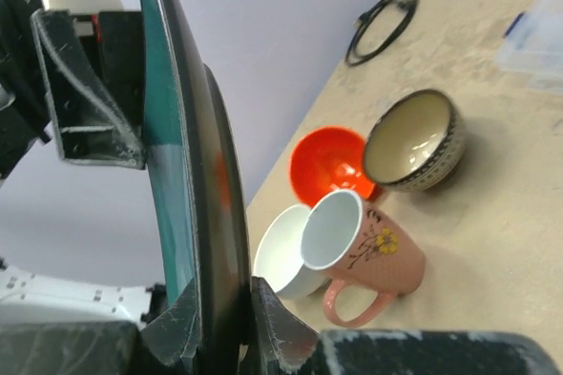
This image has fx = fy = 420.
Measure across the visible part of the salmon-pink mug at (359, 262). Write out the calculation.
Real size ≈ 11.5 cm
Endpoints: (318, 201), (387, 303)
Apparent size = sqrt((387 - 318)^2 + (303 - 201)^2) = 123 px
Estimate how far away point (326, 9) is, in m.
0.78
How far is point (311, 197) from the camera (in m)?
0.54
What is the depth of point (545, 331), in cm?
28.6
